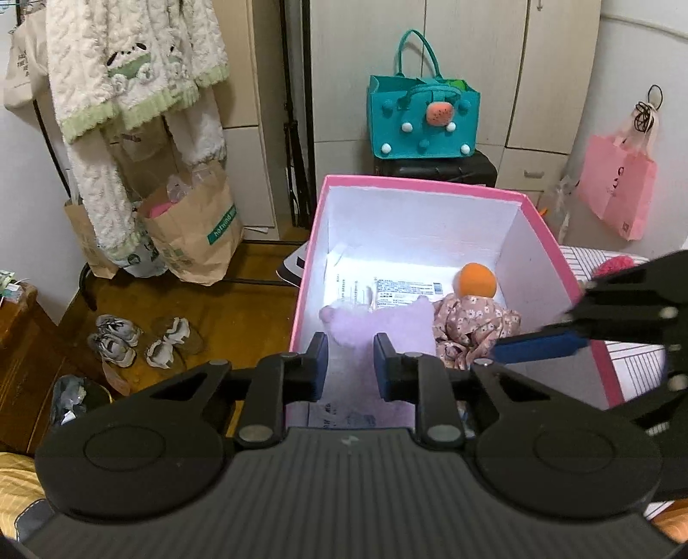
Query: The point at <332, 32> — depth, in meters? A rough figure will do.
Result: 0.70 meters
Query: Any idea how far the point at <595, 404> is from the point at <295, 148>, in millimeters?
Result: 1187 millimeters
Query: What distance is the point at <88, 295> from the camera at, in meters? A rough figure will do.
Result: 1.00 meters
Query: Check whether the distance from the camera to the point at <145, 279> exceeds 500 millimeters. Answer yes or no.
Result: yes
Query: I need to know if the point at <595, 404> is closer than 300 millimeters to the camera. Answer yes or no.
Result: yes
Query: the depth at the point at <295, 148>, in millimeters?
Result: 1146 millimeters
